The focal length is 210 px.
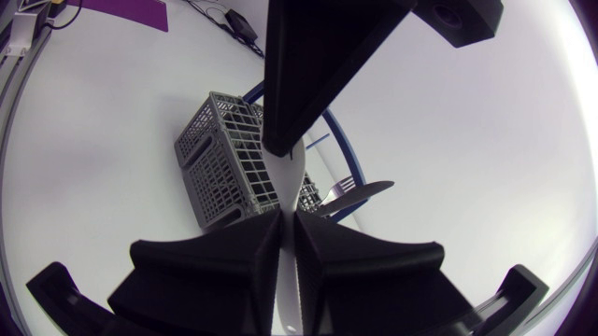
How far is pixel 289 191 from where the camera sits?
100mm

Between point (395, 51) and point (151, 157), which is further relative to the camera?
point (395, 51)

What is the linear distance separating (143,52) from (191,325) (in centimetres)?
51.0

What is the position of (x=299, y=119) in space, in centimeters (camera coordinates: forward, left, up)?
(8.6, -0.4, 1.5)

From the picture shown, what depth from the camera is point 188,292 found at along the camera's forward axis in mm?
35

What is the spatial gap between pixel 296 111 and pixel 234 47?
0.851 m

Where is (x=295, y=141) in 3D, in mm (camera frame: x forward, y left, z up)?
(92, -2, 7)

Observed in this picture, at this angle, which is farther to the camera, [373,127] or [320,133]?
[320,133]

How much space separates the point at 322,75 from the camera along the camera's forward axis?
0.251ft

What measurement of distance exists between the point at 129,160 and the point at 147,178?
3.8 cm

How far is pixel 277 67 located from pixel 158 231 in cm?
24.7

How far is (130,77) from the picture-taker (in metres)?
0.288

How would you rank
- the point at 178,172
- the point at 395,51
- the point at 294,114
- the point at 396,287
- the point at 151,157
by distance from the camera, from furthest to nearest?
the point at 395,51, the point at 178,172, the point at 151,157, the point at 294,114, the point at 396,287

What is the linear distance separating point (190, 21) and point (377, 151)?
830 millimetres

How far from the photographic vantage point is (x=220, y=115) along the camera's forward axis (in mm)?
249

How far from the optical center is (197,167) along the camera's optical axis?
272 mm

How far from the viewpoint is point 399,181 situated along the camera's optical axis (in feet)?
2.195

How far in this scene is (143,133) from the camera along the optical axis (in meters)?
0.270

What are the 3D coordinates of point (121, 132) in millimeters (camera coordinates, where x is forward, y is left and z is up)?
(237, 246, 37)

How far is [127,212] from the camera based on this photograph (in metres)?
0.195

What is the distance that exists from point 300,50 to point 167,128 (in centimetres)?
32.1

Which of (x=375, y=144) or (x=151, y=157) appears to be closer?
(x=151, y=157)

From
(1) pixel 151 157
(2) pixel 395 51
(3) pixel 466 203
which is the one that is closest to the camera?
(1) pixel 151 157
